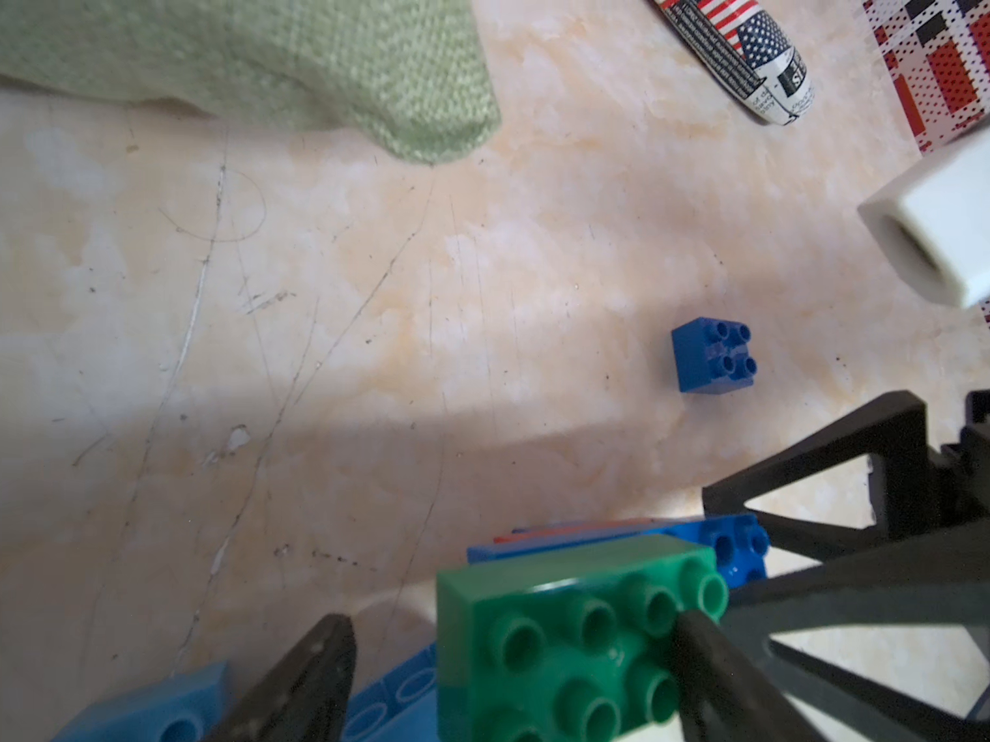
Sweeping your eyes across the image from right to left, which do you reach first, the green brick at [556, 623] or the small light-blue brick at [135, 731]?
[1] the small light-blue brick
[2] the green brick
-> 2
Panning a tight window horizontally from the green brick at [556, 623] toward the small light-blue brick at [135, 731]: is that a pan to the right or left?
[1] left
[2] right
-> 1
